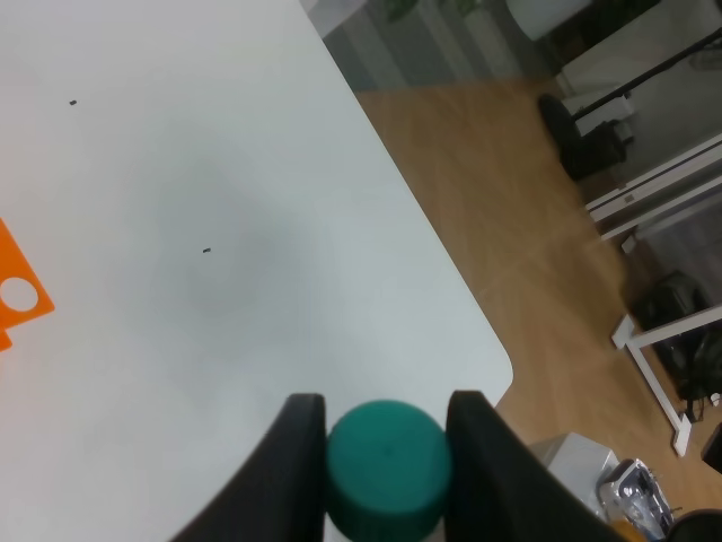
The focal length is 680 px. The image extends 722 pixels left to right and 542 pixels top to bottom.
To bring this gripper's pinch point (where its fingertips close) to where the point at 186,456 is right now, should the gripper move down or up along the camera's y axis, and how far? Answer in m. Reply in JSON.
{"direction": "down", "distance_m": 0.067}

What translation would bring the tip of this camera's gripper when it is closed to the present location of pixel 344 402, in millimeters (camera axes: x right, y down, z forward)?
(-19, 59, 353)

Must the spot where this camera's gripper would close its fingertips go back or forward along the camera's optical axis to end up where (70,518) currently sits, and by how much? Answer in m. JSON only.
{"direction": "forward", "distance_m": 0.187}

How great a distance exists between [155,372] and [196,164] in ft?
0.53

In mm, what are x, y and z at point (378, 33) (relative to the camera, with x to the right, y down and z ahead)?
(43, -936, 2665)

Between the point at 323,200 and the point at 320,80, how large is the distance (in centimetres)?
15.1

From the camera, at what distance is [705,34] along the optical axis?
12.780 ft

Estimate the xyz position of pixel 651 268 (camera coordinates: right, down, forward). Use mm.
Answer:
(1657, -41, 4022)

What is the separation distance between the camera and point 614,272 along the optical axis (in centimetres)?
353.2

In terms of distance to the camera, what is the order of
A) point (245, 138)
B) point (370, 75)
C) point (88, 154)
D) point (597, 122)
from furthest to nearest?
1. point (597, 122)
2. point (370, 75)
3. point (245, 138)
4. point (88, 154)

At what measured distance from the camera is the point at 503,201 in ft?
9.39

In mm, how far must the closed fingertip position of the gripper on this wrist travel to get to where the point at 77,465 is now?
250

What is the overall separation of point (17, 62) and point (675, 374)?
145.59 inches

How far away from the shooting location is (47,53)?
0.42m

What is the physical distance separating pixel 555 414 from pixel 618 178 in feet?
7.13

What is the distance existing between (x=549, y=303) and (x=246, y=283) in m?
2.43

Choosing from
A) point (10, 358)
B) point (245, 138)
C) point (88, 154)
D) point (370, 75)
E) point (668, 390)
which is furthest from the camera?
point (668, 390)

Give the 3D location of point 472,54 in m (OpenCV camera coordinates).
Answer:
(0.513, -1.080, 3.372)

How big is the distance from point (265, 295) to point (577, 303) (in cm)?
268.3

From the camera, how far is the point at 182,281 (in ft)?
1.37

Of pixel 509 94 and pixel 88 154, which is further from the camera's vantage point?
pixel 509 94

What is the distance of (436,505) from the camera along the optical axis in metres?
0.10

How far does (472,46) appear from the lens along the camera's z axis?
342.3cm

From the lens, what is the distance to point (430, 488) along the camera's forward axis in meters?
0.10

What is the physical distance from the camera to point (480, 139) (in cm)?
296.5

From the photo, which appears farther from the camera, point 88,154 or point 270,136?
point 270,136

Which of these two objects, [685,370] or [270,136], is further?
[685,370]
